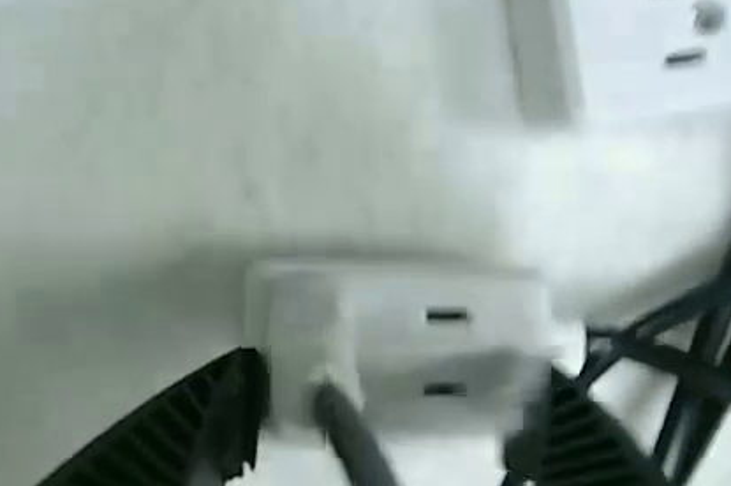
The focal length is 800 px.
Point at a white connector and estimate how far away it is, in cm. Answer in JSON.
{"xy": [441, 349], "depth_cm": 13.3}
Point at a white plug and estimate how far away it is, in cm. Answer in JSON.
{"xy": [714, 18], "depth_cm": 13.9}
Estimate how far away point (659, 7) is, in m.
0.138
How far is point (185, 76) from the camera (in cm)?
14.5
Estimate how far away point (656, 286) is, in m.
0.154
